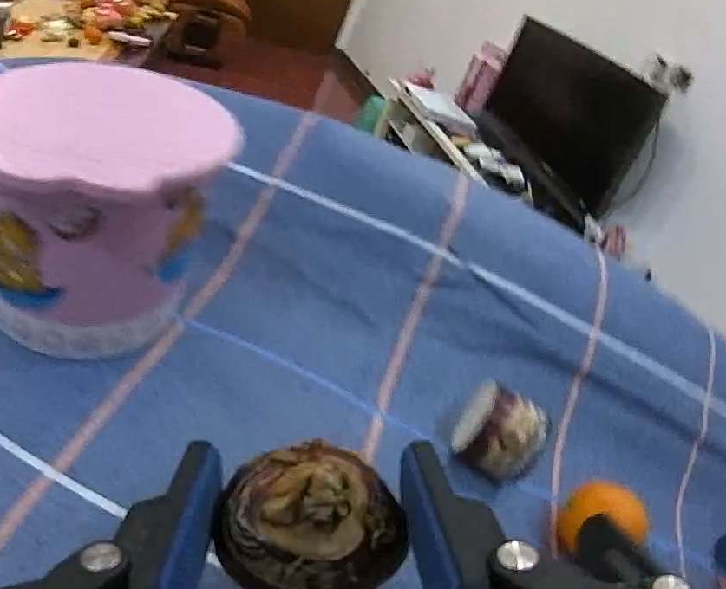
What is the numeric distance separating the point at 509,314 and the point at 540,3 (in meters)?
2.266

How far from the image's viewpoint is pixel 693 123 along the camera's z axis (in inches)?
51.22

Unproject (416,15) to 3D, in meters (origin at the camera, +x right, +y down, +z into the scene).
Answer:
(0.374, -1.764, 3.022)

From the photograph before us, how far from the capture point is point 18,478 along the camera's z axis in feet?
0.417

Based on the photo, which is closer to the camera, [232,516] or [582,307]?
[232,516]

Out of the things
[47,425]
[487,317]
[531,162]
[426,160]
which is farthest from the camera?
[531,162]

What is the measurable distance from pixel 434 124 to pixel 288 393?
1860 millimetres

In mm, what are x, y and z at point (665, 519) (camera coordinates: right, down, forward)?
(163, 114, 230)

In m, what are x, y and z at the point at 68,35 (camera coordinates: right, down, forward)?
(-0.896, -0.833, 1.337)

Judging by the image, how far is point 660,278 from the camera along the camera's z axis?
1.372 metres

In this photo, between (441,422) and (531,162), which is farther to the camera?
(531,162)

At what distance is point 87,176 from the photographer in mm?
126

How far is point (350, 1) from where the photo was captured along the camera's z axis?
387.7 centimetres

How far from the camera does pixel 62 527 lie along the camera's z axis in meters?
0.122

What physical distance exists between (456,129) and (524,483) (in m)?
1.898

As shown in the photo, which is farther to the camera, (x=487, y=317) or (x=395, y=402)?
(x=487, y=317)

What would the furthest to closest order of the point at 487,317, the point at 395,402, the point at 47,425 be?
the point at 487,317, the point at 395,402, the point at 47,425

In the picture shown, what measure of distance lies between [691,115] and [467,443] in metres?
1.576

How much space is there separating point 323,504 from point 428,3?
11.071ft

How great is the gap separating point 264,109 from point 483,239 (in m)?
0.139

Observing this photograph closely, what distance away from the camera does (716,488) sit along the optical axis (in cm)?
24.5

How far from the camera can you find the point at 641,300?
272 millimetres

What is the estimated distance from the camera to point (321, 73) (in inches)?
145.65
